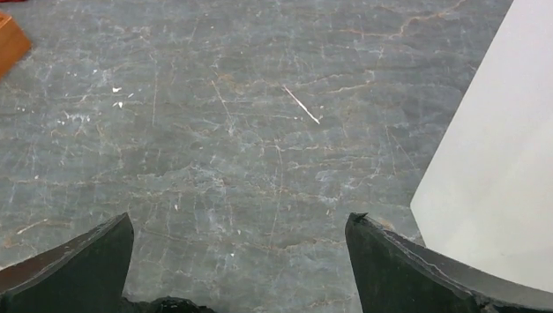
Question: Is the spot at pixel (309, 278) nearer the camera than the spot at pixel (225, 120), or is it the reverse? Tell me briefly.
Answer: The spot at pixel (309, 278), it seems.

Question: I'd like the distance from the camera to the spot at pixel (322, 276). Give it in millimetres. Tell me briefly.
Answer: Roughly 363 millimeters from the viewpoint.

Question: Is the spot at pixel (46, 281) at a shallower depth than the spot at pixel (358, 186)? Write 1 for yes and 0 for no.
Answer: 1

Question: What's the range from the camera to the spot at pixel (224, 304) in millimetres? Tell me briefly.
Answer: Around 347 millimeters.

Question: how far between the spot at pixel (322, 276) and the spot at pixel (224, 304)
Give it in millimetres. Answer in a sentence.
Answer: The distance is about 97 millimeters.

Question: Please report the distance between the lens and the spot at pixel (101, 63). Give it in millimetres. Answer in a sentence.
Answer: Its depth is about 489 millimeters.

